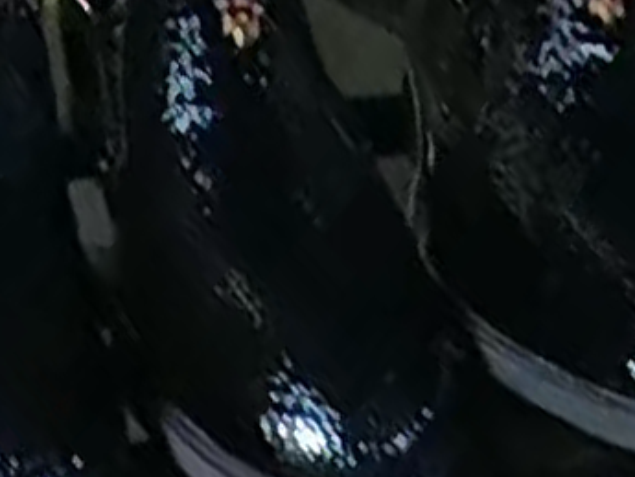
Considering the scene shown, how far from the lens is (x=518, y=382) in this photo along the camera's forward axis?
1.266ft

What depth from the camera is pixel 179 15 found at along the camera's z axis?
0.394 metres

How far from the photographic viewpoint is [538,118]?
427 mm

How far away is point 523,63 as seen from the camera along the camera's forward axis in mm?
434

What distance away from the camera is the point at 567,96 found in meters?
0.427

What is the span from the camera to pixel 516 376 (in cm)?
38.5

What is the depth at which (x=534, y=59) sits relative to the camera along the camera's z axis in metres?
0.432

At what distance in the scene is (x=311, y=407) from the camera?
31.8 cm

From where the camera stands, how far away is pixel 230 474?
0.329 metres
